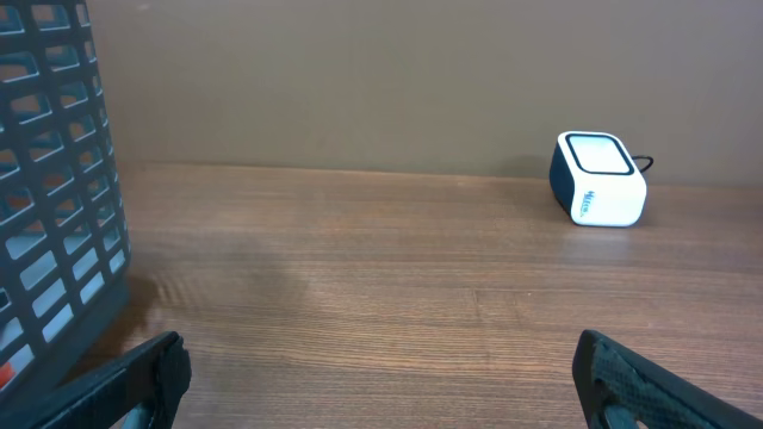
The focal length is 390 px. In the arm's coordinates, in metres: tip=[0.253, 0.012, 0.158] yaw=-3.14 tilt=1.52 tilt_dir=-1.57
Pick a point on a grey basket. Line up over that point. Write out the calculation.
Grey basket: at (64, 243)
Going straight down, the gripper lands: below the picture
Gap right in the picture ≈ -0.214 m
Gap up in the picture ≈ 0.150 m
Picture right, in the arm's axes = (cos(yaw), sin(yaw)) = (cos(-3.14), sin(-3.14)) = (-1.000, -0.002)
Picture up, in the arm's axes = (-sin(yaw), cos(yaw)) = (0.002, -1.000)
Move = gap right × picture right + gap up × picture up = -0.214 × (-1.000, -0.002) + 0.150 × (0.002, -1.000) = (0.214, -0.150) m
New position = tip + move = (0.253, 0.012) + (0.214, -0.150) = (0.467, -0.138) m
Distance to move = √(0.214² + (-0.150)²) = 0.261 m
Lined up already (within 0.02 m)? 0.261 ≥ 0.02, so no
